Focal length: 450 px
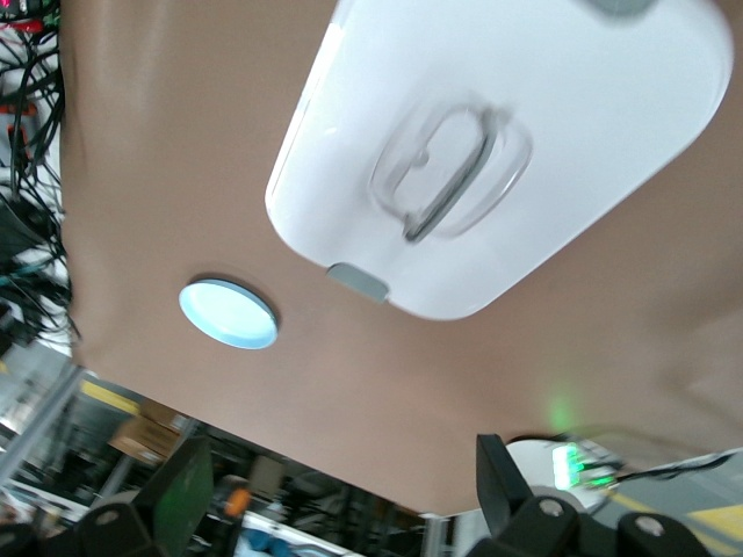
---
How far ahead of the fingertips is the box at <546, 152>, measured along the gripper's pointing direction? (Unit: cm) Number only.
16
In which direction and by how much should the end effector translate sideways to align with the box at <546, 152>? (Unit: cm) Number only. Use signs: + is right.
13
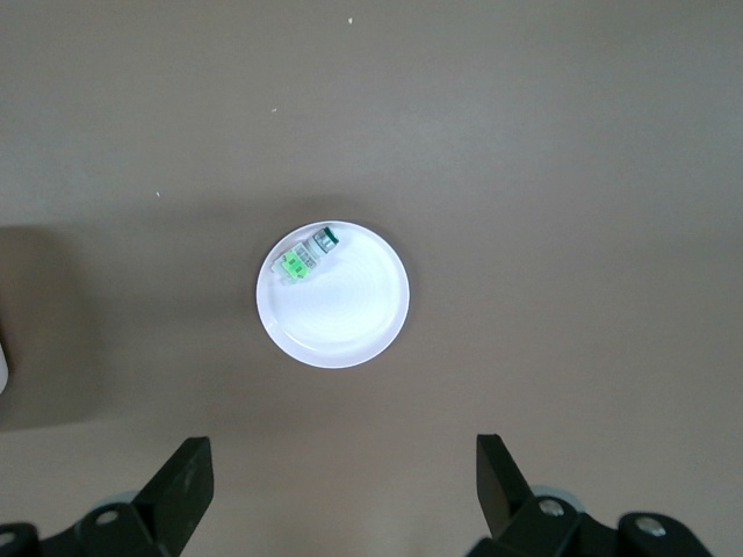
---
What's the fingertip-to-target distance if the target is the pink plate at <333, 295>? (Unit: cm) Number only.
40
